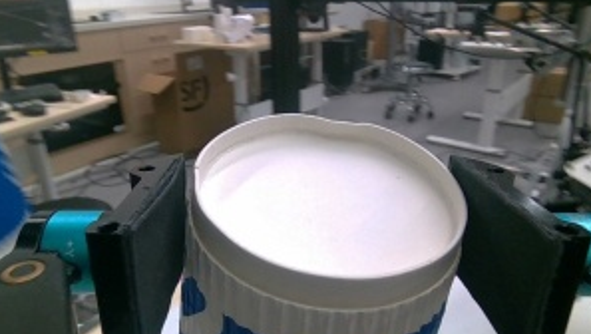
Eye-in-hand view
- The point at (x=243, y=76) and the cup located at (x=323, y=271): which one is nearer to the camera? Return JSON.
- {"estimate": "cup located at (x=323, y=271)"}
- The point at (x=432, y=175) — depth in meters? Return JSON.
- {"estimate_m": 0.11}
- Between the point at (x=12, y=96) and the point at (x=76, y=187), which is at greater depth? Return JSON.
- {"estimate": "point at (x=76, y=187)"}
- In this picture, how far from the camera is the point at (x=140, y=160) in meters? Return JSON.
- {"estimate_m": 2.63}
